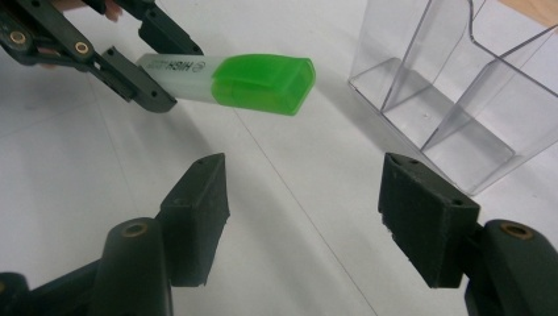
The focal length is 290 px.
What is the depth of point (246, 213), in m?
0.183
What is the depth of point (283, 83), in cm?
10.6
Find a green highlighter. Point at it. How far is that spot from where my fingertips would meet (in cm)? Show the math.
Where the fingertips would meet: at (300, 179), depth ≈ 11.2 cm
Green highlighter: at (257, 82), depth ≈ 11.0 cm
Forward = object depth − fingertip depth = 11.0 − 11.2 = -0.2 cm
Right of the fingertips ≈ -1.7 cm
Down from the fingertips ≈ -3.8 cm
Straight-line distance = √(forward² + right² + down²) = √((-0.2)² + (-1.7)² + (-3.8)²) = 4.2 cm
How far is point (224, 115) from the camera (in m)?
0.224
